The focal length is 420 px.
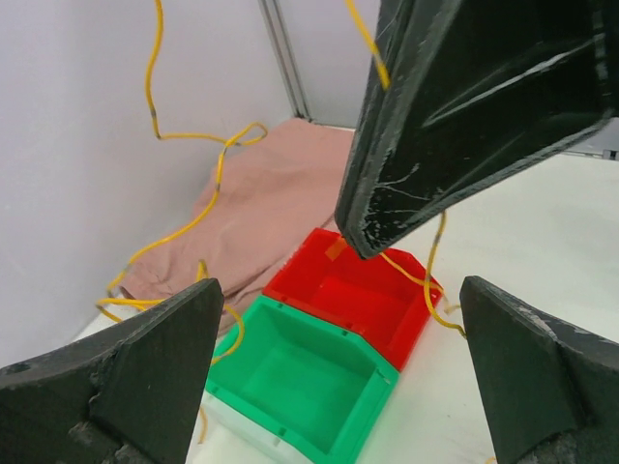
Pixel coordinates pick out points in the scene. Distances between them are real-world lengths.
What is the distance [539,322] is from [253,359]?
1.470ft

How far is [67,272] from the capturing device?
642 millimetres

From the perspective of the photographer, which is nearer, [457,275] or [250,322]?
[250,322]

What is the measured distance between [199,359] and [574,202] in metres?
0.611

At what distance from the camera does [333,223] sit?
0.650 meters

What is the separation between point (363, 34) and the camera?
30.76 inches

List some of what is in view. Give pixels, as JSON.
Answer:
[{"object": "yellow cable", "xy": [428, 284]}]

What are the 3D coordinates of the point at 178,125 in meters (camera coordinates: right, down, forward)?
(-0.225, -0.185, 0.746)

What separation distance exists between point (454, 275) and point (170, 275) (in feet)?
1.305

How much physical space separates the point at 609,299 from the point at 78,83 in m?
0.740

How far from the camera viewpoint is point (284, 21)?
86.3cm

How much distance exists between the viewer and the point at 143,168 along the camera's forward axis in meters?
0.710

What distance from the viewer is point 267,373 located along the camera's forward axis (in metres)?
0.511

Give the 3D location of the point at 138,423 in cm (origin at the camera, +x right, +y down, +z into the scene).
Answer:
(-3.6, 4.1, 9.2)

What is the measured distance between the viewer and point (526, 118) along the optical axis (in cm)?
11.3

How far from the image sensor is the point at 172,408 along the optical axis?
10.9 cm

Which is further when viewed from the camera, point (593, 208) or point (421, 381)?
point (593, 208)

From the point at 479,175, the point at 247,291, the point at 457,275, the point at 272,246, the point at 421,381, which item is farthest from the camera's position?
the point at 272,246
